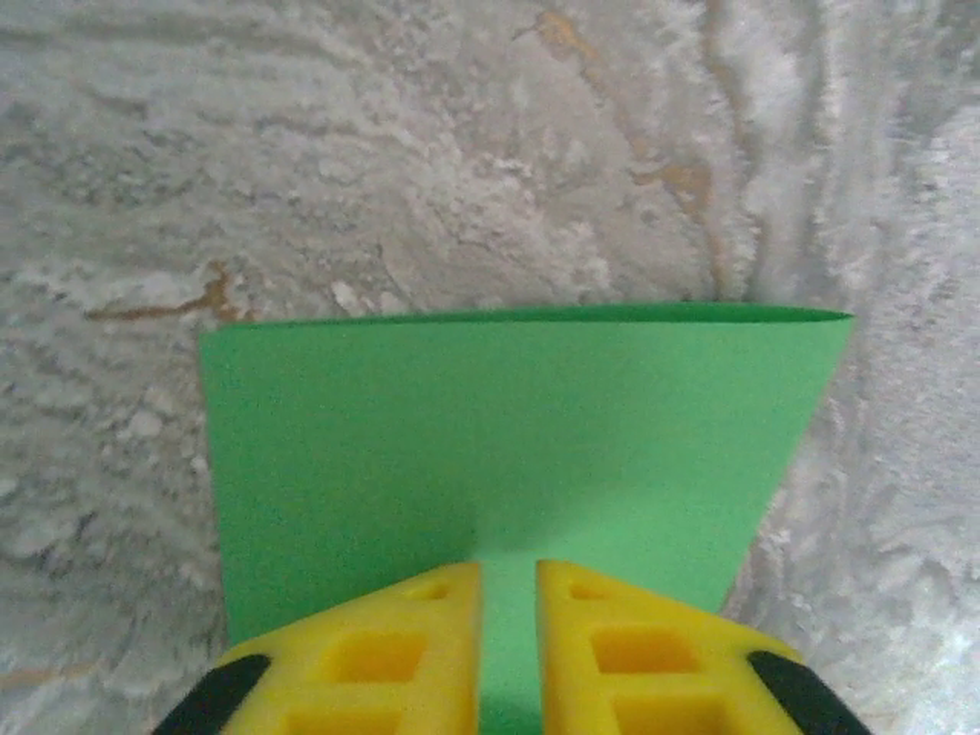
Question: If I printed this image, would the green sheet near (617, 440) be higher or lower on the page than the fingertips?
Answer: higher

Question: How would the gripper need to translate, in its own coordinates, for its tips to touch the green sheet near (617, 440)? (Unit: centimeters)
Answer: 1.7 right, 2.1 up, 1.1 forward

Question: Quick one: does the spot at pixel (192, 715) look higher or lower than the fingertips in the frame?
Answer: lower

